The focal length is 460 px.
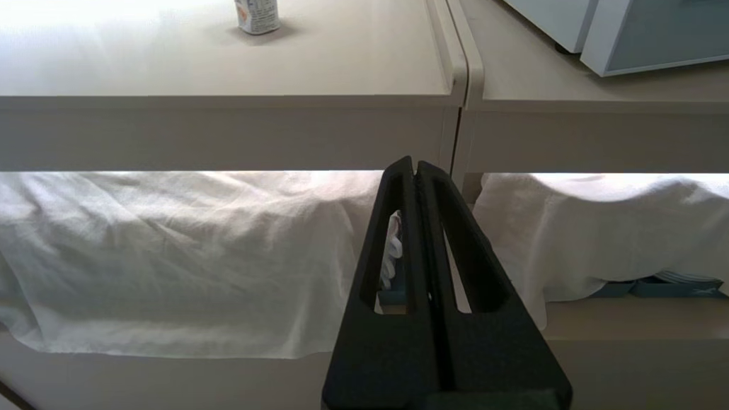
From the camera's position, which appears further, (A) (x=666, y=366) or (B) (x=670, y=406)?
(B) (x=670, y=406)

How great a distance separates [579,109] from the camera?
1.488 ft

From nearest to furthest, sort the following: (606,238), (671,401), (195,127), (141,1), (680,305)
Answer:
(195,127) → (141,1) → (606,238) → (680,305) → (671,401)

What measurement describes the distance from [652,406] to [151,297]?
106.4 centimetres

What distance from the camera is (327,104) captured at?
457 mm

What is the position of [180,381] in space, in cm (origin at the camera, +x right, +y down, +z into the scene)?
(-36.0, 34.7, 91.9)

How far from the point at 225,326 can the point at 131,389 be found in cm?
30.7

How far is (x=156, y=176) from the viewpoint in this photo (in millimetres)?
807

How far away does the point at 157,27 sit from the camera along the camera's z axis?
56.7 centimetres

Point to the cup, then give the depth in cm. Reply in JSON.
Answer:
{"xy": [255, 1], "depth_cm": 52.3}

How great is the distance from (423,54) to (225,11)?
28.0 cm

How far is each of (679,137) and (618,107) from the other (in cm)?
8.8

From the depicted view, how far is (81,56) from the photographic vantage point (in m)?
0.51

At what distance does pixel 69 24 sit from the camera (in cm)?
57.5

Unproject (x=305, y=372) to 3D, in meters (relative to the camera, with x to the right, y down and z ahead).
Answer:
(-0.112, 0.319, 0.889)

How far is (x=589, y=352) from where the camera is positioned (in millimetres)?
832

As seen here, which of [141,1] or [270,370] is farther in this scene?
[270,370]

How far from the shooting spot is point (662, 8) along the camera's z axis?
413mm
